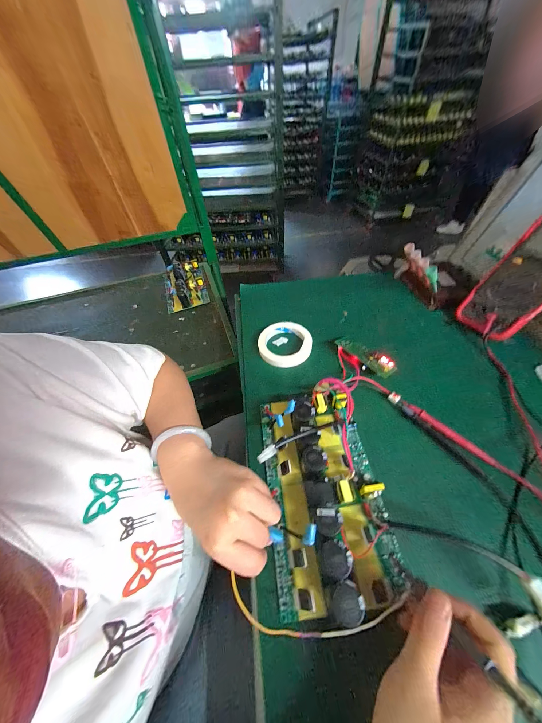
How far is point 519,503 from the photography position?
0.276 metres

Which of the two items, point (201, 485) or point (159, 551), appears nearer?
point (201, 485)

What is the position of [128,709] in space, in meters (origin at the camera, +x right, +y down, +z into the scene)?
(-0.109, 0.267, 0.176)

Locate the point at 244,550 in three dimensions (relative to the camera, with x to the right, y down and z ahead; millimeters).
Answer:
(-23, 166, 202)

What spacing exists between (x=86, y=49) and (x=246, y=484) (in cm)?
83.6

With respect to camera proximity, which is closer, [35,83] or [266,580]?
[266,580]

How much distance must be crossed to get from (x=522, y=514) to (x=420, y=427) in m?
0.131

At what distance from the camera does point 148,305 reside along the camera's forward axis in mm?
773

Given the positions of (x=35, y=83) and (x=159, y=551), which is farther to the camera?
(x=35, y=83)

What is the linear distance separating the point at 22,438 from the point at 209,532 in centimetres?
16.4

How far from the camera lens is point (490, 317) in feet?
1.327

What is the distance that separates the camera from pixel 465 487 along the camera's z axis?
0.966ft

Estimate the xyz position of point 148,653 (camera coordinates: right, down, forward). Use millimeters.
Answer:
(-104, 247, 194)

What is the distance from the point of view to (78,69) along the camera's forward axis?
466 millimetres

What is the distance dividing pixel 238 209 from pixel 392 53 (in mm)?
1681

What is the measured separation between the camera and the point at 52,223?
0.663m

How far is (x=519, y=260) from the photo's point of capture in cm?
37.9

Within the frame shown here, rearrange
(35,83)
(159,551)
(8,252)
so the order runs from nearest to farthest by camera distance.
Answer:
(159,551), (35,83), (8,252)

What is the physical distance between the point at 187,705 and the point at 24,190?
1.076 meters

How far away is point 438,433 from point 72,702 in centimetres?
43.3

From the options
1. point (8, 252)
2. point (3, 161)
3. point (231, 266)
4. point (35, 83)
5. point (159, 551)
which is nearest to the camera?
point (159, 551)

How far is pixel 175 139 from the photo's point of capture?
0.651 meters

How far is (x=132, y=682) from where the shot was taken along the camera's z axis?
0.179m
